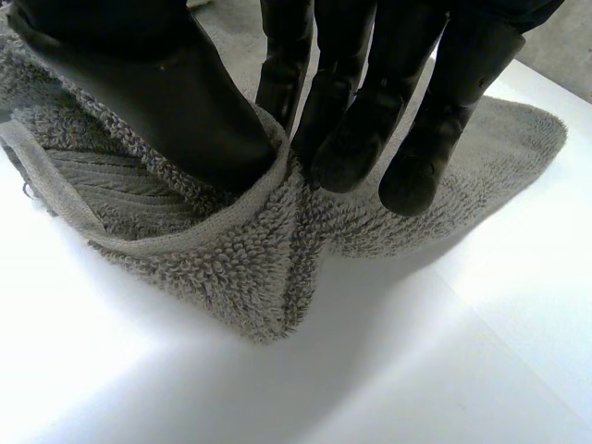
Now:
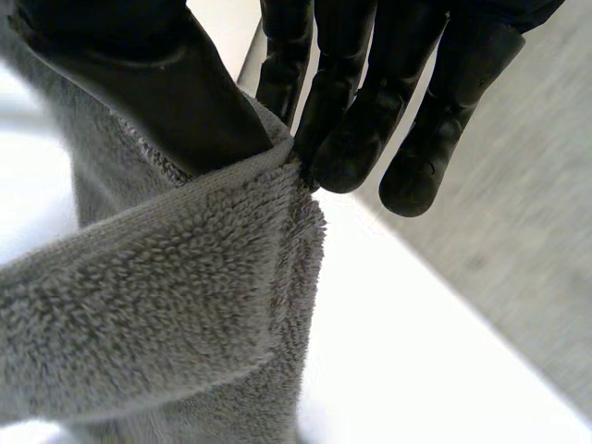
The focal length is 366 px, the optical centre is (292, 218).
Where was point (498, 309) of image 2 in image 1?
out of view
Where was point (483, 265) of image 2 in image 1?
out of view
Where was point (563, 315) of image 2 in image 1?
out of view
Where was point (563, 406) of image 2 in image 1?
out of view
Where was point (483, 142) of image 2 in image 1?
out of view
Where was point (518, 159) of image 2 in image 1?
out of view
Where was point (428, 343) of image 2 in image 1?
out of view
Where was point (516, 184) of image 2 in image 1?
out of view
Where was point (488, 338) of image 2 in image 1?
out of view
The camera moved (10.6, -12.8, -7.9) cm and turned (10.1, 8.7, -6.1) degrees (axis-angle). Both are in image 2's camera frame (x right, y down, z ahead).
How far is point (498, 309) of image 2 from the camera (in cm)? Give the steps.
Same point in image 1: out of view, so can't triangulate
Depth by eye ~ 62.9 cm
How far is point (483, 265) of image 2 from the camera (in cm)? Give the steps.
Same point in image 1: out of view, so can't triangulate
Depth by eye ~ 63.9 cm
